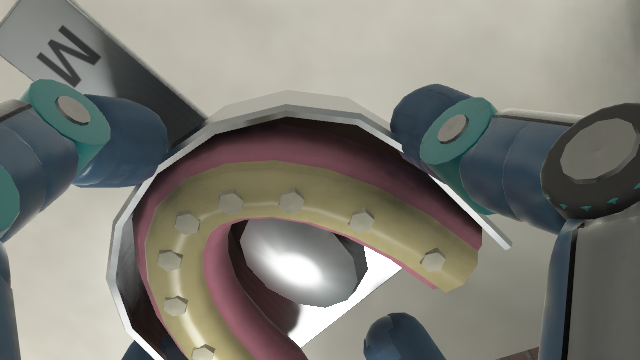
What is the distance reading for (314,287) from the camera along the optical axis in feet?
0.417

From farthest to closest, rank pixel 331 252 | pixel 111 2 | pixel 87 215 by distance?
pixel 87 215
pixel 111 2
pixel 331 252

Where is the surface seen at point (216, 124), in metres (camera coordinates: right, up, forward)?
(-0.018, 0.010, 0.103)

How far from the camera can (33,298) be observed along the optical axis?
30.6 centimetres

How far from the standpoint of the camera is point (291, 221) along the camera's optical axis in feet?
0.401

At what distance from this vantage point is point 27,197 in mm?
72

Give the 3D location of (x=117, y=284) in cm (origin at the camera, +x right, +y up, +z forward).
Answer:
(-4.1, -2.1, 11.9)

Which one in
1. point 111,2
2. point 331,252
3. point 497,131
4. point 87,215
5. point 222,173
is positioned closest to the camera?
point 497,131

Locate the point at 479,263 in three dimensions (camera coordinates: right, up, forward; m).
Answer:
(0.082, -0.043, 0.304)

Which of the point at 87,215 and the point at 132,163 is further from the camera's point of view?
the point at 87,215

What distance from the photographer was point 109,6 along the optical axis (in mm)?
240

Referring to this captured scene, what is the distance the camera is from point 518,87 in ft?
0.855

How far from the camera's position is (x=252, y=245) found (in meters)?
0.124

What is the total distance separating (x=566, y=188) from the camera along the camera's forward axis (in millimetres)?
65

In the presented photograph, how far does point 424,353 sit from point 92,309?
0.762ft

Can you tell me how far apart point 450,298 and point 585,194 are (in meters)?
0.262

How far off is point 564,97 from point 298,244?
0.188 metres

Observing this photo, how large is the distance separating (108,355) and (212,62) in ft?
0.587

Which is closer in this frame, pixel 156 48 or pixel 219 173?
pixel 219 173

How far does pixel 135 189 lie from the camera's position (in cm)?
10.9

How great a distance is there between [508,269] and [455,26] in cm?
13.2

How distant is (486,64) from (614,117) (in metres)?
0.198

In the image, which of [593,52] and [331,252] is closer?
[331,252]
